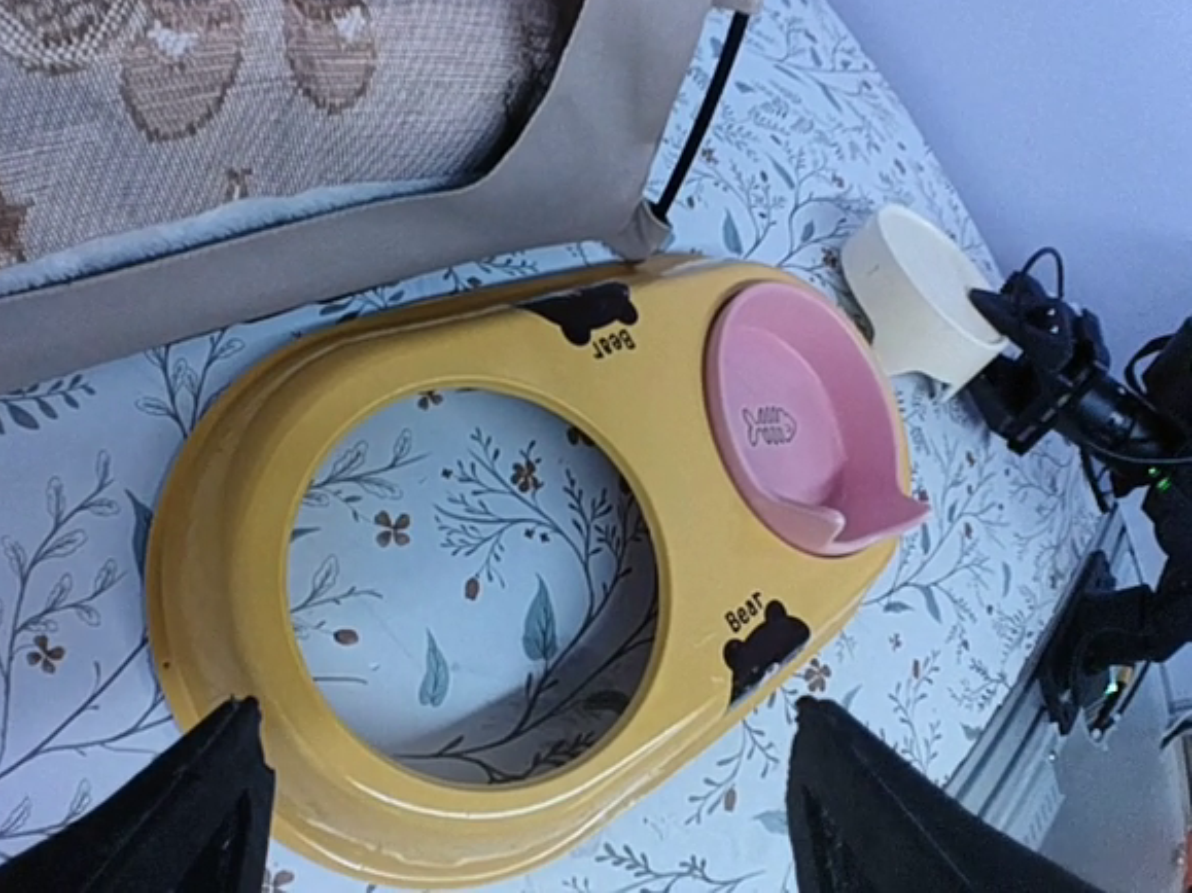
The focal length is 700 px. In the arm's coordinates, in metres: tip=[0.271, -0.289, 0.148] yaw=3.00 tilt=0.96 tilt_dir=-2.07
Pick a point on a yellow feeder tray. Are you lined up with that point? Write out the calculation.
Yellow feeder tray: pixel (604, 346)
Where the gripper would land, going straight down: (335, 706)
Offset right in the picture ≈ 0.078 m
Offset up in the picture ≈ 0.129 m
Picture right, in the arm's axes = (cos(yaw), sin(yaw)) = (cos(3.00), sin(3.00)) = (-0.990, 0.141)
Picture up, in the arm's axes = (-sin(yaw), cos(yaw)) = (-0.141, -0.990)
Move = offset right × picture right + offset up × picture up = 0.078 × (-0.990, 0.141) + 0.129 × (-0.141, -0.990) = (-0.095, -0.117) m
Goal = tip + move = (0.271, -0.289) + (-0.095, -0.117) = (0.176, -0.406) m
Distance to move = √((-0.095)² + (-0.117)²) = 0.151 m
Lined up (within 0.02 m)? 0.151 ≥ 0.02, so no
